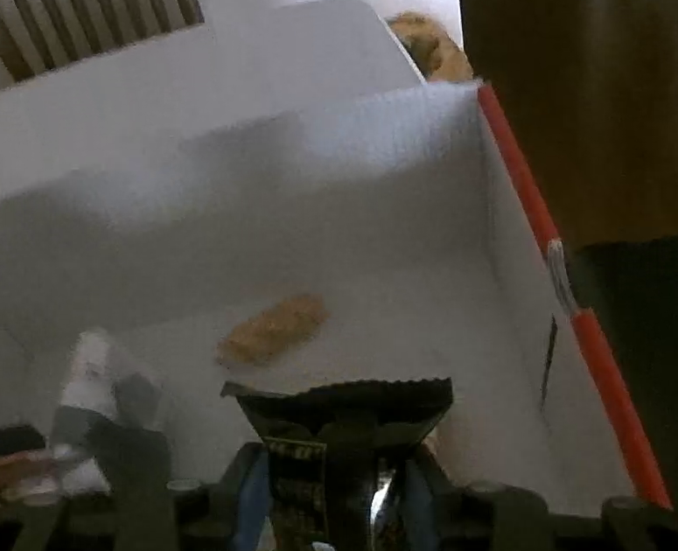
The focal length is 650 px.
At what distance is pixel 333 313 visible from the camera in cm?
33.1

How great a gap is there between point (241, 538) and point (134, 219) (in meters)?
0.225

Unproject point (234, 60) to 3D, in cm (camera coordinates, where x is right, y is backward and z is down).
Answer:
(-8.5, -50.7, -17.6)

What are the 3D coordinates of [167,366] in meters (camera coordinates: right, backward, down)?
(-0.090, -0.331, 0.047)

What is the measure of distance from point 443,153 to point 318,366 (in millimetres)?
118

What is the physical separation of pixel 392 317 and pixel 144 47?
386 mm

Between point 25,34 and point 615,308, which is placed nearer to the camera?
point 615,308

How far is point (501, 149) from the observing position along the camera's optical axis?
0.241m

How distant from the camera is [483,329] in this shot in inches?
12.16

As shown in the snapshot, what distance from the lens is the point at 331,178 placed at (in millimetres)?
293

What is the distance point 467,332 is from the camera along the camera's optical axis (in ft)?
1.017

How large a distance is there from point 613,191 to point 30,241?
133.1 centimetres

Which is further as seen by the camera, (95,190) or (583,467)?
(95,190)

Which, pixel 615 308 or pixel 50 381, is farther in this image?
pixel 615 308

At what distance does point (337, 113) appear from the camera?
0.873 feet

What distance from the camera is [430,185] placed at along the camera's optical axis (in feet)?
0.986

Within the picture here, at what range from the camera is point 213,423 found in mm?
304

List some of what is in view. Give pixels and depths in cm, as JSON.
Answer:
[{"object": "foil packet", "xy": [342, 451], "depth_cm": 12.9}]
